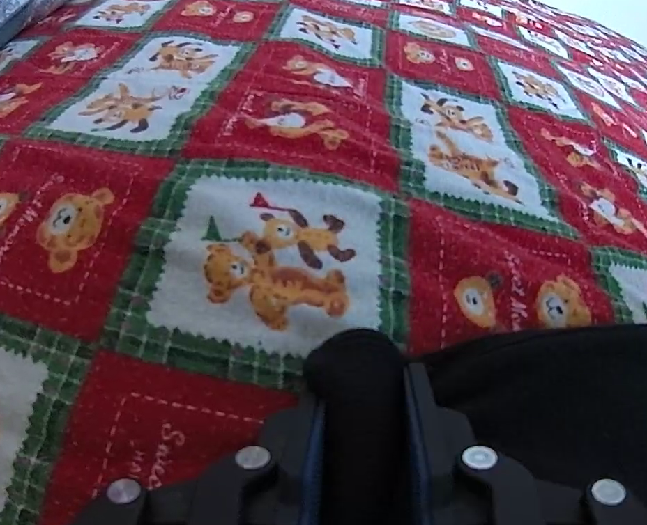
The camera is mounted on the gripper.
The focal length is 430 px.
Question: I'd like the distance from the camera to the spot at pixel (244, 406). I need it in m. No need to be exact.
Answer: 0.11 m

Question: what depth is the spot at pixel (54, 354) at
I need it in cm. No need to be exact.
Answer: 10 cm

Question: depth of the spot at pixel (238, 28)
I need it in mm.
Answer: 294 mm

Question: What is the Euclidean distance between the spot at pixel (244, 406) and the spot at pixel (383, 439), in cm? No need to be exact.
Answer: 4 cm

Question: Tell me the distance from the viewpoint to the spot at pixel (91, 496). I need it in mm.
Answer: 81 mm

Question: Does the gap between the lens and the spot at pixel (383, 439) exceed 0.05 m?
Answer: yes

